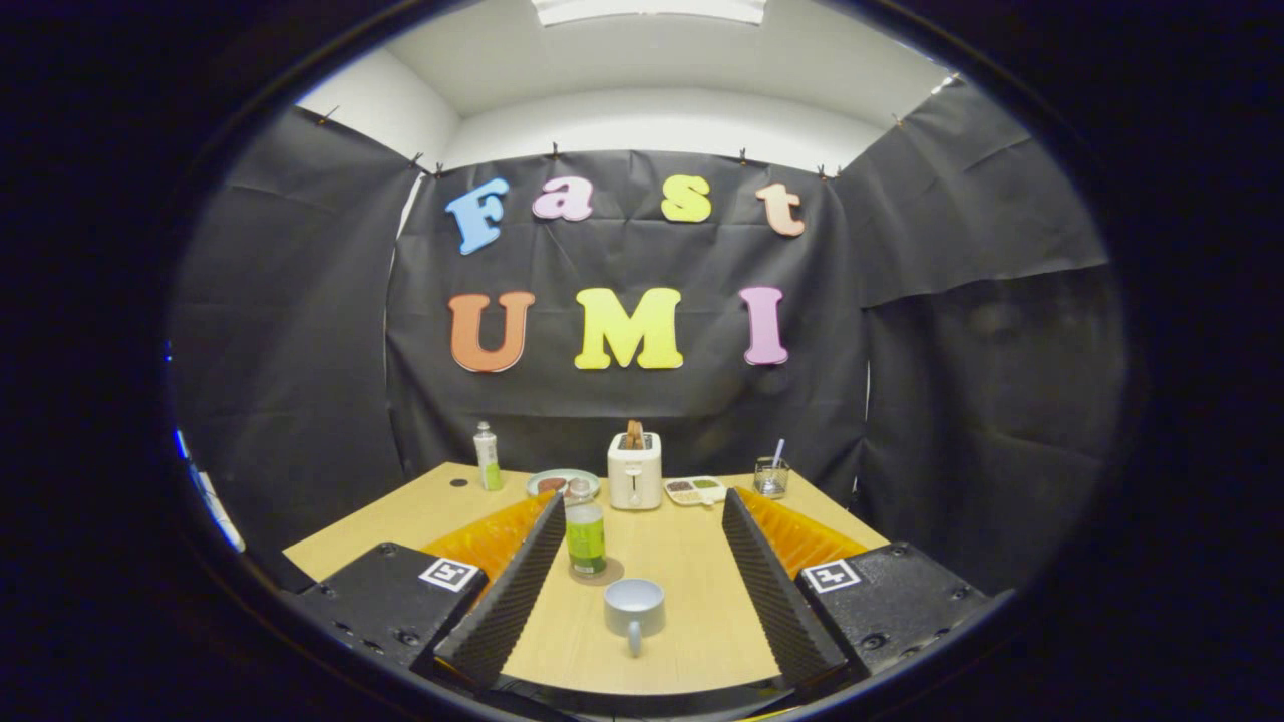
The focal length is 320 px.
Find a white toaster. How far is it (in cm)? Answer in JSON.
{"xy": [634, 469], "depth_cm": 68.0}
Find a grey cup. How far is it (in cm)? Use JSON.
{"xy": [634, 605], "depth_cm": 26.8}
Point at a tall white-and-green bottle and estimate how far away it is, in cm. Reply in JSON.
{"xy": [488, 456], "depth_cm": 73.1}
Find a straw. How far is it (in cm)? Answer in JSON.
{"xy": [778, 452], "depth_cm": 78.5}
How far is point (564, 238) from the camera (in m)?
1.034
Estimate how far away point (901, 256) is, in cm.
78.5
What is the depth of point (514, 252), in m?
1.015
